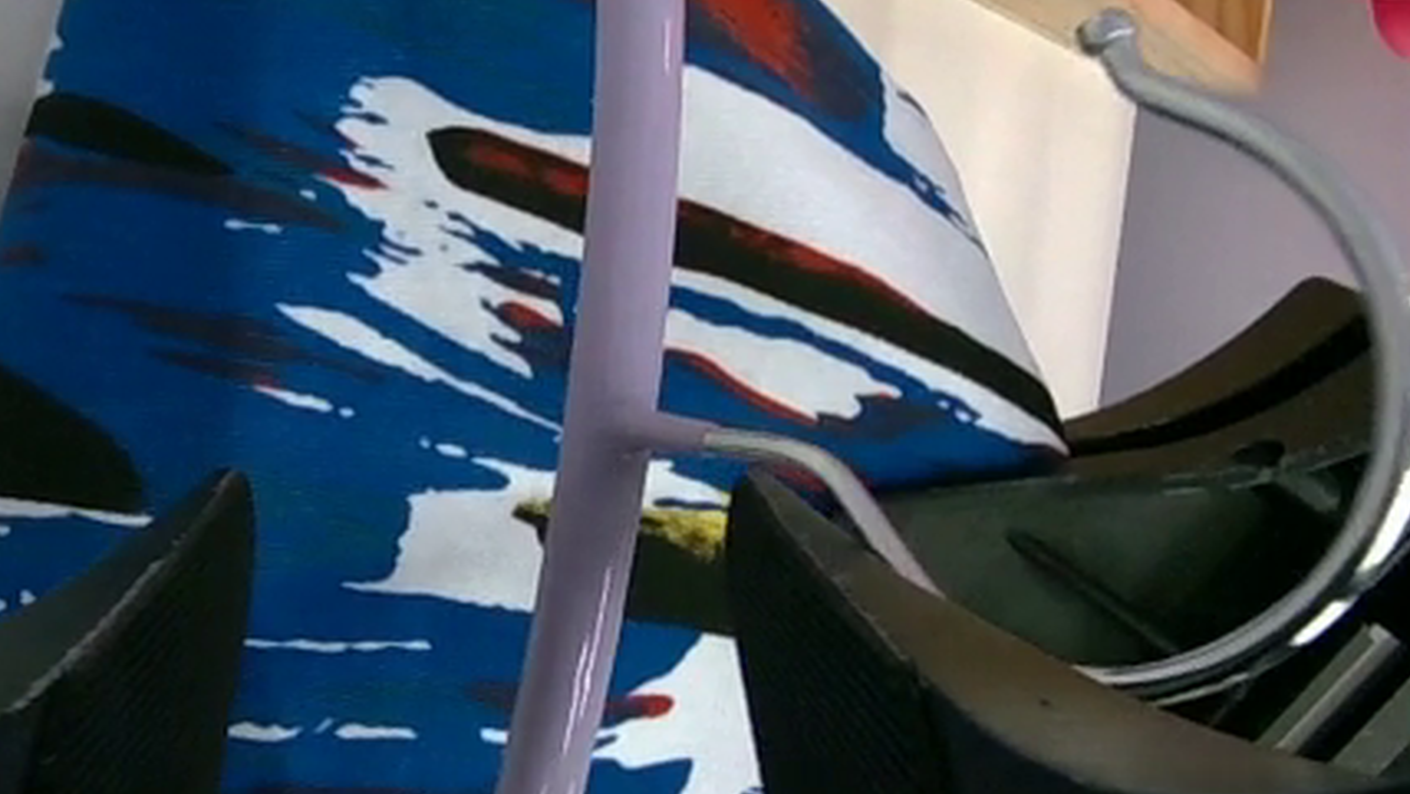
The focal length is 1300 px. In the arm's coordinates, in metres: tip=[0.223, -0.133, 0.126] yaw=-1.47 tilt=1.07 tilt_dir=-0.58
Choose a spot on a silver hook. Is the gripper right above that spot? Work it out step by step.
Silver hook: at (1401, 364)
Going straight down, the gripper lands at: (155, 433)
Offset right in the image ≈ 0.166 m
Offset up in the image ≈ 0.005 m
Image right, in the arm's axes = (cos(yaw), sin(yaw)) = (cos(-1.47), sin(-1.47)) = (0.101, -0.995)
Image up, in the arm's axes = (-sin(yaw), cos(yaw)) = (0.995, 0.101)
Move = offset right × image right + offset up × image up = 0.166 × (0.101, -0.995) + 0.005 × (0.995, 0.101) = (0.022, -0.165) m
Target = tip + move = (0.223, -0.133) + (0.022, -0.165) = (0.245, -0.298) m
Distance to move = √(0.022² + (-0.165)²) = 0.166 m
Lined up (within 0.02 m)? 0.166 ≥ 0.02, so no
